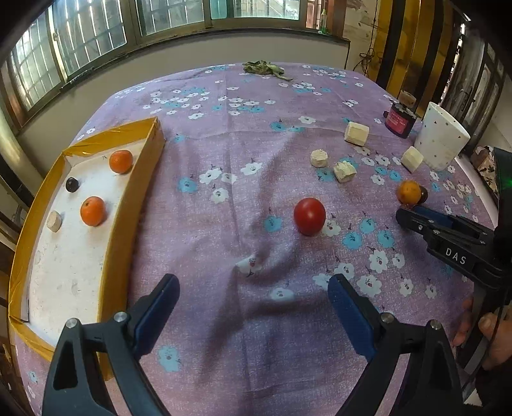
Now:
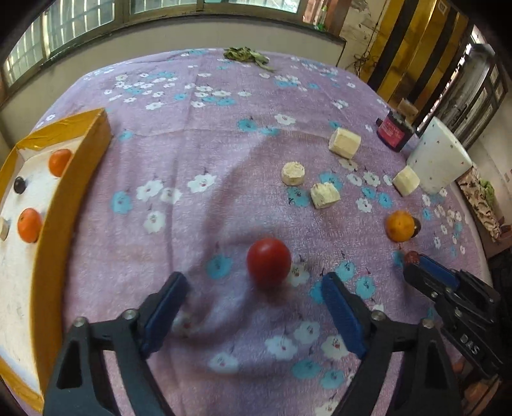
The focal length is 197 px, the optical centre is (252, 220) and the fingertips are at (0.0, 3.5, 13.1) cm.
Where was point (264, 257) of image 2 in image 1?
[306, 209]
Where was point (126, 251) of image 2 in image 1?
[197, 218]
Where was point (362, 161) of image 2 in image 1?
[373, 147]
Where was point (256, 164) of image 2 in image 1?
[291, 153]
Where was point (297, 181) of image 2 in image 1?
[322, 163]
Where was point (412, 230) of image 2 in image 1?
[419, 194]
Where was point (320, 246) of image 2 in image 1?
[346, 207]
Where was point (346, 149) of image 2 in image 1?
[358, 138]
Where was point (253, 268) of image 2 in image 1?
[299, 221]
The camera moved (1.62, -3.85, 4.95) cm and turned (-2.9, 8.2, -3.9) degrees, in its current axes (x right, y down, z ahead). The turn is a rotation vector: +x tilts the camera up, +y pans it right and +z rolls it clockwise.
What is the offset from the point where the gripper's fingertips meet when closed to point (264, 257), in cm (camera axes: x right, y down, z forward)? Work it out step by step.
Match in image 1: (306, 209)
Lens distortion: small
Corrected for the turn = (306, 209) rotated by (2.9, -8.2, 3.9) degrees = (278, 202)
Disparity in y = 202 - 257 = -55 px
Pixels from centre = 202 - 220 = -18 px
Depth = (focal length × move down - pixels from centre × move ahead) / disparity = (197 × (-3.85) - (-18) × 4.95) / (-55) = (-758.45 - (-89.1)) / (-55) = -669.35 / (-55) = 12.2 cm
Right of the camera = (x - centre x) × depth / focal length = (264 - 252) × 12.2 / 197 = 0.7 cm
Down from the camera = (y - centre y) × depth / focal length = (257 - 220) × 12.2 / 197 = 2.3 cm
Offset = (right, down, depth) - fingertips = (0.7, 2.3, 12.2) - (0.0, 3.5, 13.1) = (0.7, -1.2, -0.9) cm
Between the fingers? maybe
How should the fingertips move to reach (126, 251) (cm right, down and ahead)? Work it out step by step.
Match in image 1: (197, 218)
Lens distortion: too large to triangulate
Estimated depth ≈ 12.6 cm
Right of the camera ≈ -9.5 cm
Down from the camera ≈ 2.3 cm
Offset = (right, down, depth) - fingertips = (-9.5, 2.3, 12.6) - (0.0, 3.5, 13.1) = (-9.5, -1.2, -0.5) cm
Between the fingers? no
